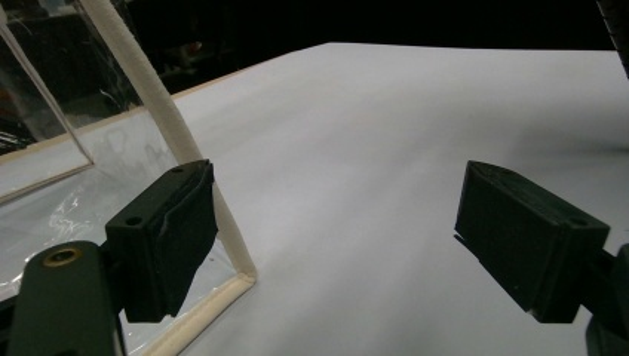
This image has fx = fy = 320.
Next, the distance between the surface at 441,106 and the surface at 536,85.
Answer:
136 millimeters
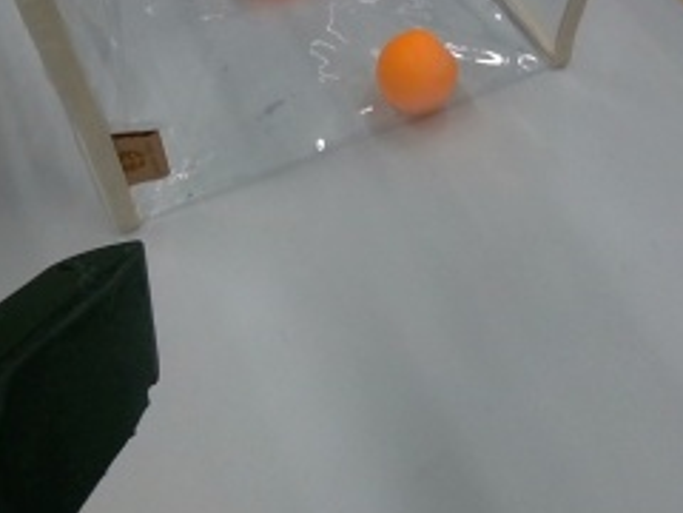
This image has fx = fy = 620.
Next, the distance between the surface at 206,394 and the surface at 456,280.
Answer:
117 millimeters
